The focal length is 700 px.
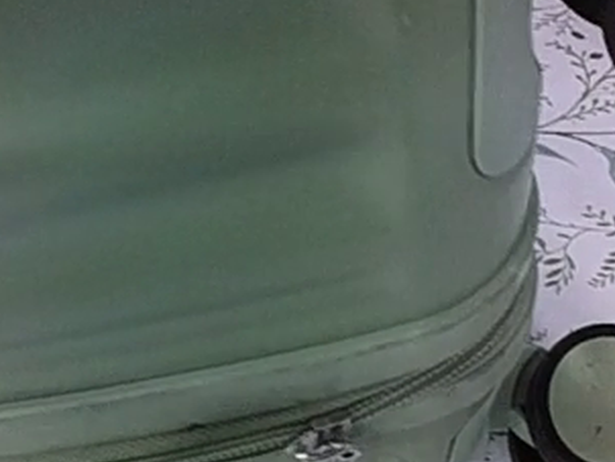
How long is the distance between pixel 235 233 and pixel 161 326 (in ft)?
0.081

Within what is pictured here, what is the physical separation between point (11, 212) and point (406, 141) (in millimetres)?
59

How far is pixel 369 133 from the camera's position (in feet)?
0.323

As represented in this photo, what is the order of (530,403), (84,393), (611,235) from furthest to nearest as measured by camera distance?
(611,235), (530,403), (84,393)

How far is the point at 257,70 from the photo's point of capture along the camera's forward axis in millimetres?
88

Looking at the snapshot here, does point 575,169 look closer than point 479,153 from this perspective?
No

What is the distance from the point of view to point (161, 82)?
0.087 meters

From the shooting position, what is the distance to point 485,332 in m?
0.142

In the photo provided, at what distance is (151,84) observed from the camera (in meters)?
0.087

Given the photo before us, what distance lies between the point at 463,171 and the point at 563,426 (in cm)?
13.1

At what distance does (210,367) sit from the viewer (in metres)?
0.129

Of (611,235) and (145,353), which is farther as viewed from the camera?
(611,235)

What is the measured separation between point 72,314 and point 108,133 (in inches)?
1.48

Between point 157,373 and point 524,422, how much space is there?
0.470 feet

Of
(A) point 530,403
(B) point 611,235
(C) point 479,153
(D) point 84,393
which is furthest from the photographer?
(B) point 611,235

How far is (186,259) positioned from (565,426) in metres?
0.150

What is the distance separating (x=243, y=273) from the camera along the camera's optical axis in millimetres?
114

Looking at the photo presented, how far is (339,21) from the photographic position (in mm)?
85

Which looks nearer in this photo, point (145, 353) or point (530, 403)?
point (145, 353)

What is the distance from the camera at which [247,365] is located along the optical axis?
0.424ft

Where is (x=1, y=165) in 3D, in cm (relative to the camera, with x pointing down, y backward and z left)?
(-0.9, -9.0, 4.3)

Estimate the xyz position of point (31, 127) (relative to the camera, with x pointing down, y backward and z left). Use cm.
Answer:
(-1.4, -8.8, 3.7)

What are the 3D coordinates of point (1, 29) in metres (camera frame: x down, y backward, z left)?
(-0.025, -0.078, 0.038)
